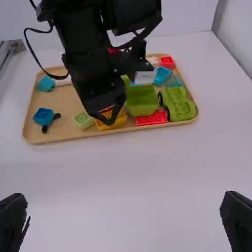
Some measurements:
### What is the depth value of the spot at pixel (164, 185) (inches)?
13.8 in

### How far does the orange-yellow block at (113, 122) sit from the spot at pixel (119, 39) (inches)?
16.8 in

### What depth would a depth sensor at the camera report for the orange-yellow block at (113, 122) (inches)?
14.6 in

